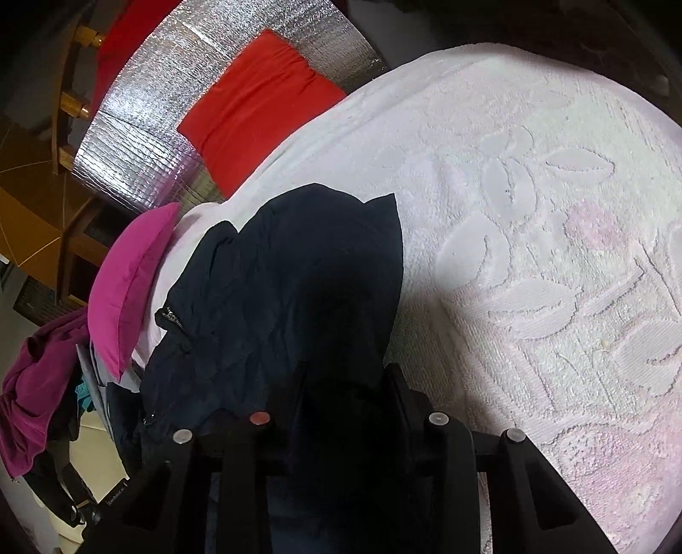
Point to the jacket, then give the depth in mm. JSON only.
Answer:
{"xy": [290, 290], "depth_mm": 165}

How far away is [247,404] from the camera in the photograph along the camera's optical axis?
170 millimetres

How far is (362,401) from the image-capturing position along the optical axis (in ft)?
0.33

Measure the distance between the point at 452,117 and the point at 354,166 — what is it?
0.12m

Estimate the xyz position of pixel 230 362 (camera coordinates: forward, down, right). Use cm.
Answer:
(19.7, 5.1, -9.4)

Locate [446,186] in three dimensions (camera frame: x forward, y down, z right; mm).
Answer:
(168, -83, 73)

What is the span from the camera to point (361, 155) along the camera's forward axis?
0.25 m

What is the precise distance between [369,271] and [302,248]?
0.05 m

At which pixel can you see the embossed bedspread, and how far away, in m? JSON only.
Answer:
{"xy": [533, 256], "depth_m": 0.114}

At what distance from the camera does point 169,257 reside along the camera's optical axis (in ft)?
1.49

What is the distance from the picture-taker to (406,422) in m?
0.08

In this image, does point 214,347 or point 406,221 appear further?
point 214,347

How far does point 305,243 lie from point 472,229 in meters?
0.11

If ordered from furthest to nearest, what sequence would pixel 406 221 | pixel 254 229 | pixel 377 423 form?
1. pixel 254 229
2. pixel 406 221
3. pixel 377 423

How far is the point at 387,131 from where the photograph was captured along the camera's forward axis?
0.25 m

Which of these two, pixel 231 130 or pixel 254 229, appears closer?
pixel 254 229

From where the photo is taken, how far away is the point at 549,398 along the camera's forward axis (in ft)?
0.28

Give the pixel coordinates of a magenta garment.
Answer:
(30, 384)

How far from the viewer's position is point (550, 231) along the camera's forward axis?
11.1 cm

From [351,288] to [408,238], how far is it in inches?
2.40
